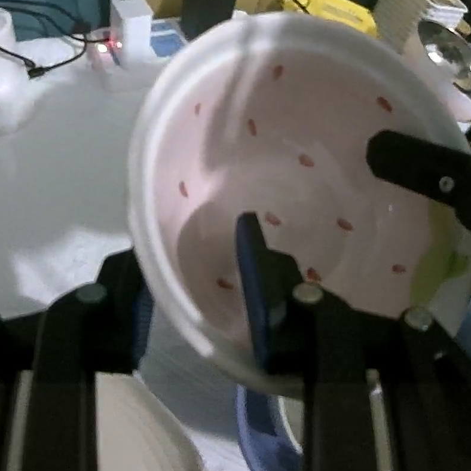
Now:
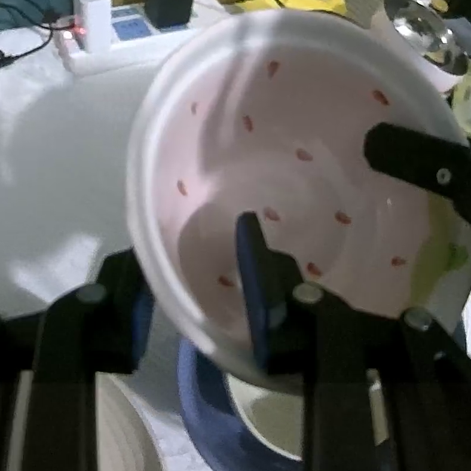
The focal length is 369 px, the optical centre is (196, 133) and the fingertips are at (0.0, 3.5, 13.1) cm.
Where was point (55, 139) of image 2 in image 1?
[90, 157]
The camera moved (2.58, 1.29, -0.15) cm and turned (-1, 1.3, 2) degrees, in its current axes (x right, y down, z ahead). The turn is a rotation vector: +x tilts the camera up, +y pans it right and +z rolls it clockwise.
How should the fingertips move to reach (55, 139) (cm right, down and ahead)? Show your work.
In image 1: (90, 157)
Lens distortion: too large to triangulate
Estimated depth ≈ 29.5 cm
Right of the camera ≈ -11.9 cm
Down from the camera ≈ 0.5 cm
Offset = (right, down, depth) - fingertips = (-11.9, 0.5, 29.5) - (0.0, 3.5, 13.1) = (-11.9, -3.0, 16.4) cm
Is that point where the fingertips would close? no
